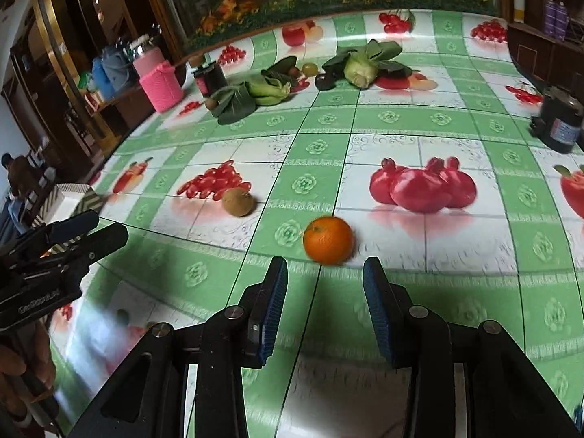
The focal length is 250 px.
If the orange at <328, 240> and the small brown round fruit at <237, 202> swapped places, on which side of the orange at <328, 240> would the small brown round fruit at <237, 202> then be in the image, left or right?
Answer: right
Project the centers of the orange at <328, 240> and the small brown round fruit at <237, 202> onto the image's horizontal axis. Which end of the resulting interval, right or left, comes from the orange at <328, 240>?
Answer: right
